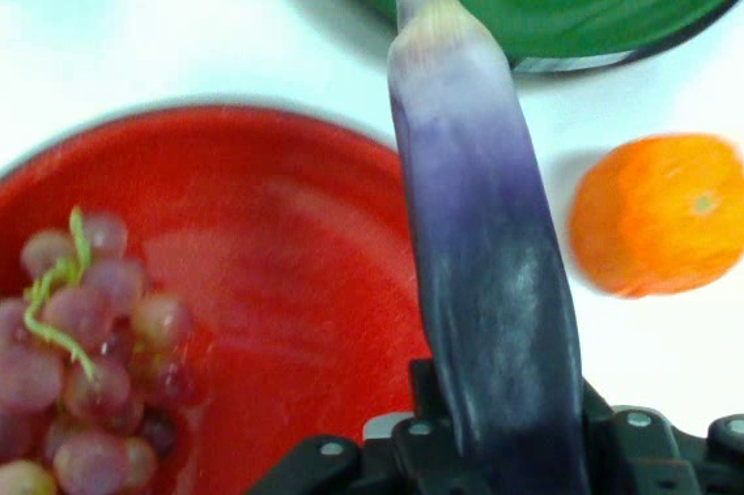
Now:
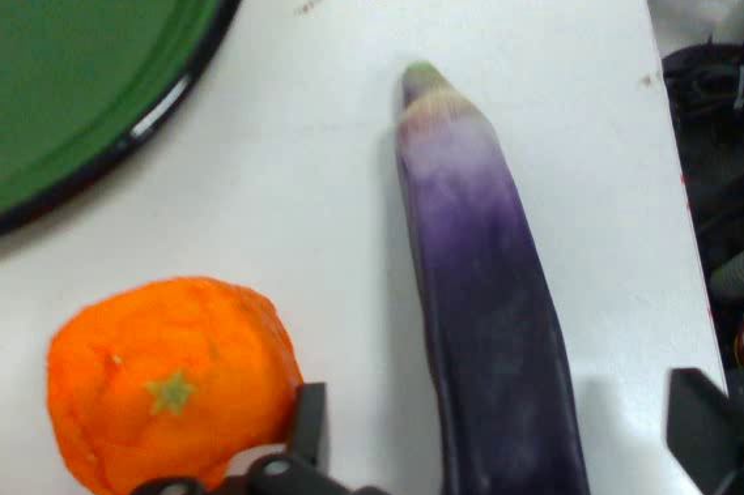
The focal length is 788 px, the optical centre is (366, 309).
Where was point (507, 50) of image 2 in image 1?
out of view
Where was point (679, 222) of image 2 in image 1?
out of view
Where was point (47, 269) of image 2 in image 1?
[554, 113]
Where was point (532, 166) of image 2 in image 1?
out of view
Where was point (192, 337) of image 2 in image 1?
[719, 179]
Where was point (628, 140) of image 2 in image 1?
out of view
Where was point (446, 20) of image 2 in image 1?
out of view
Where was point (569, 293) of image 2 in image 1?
out of view
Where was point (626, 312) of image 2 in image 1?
out of view
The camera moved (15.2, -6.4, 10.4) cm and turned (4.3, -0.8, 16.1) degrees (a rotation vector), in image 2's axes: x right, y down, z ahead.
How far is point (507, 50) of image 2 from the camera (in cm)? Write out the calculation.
Match in image 1: out of view, so can't triangulate
Depth by eye ≈ 24.1 cm
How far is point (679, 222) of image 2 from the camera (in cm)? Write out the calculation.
Match in image 1: out of view, so can't triangulate
Depth by eye ≈ 22.9 cm
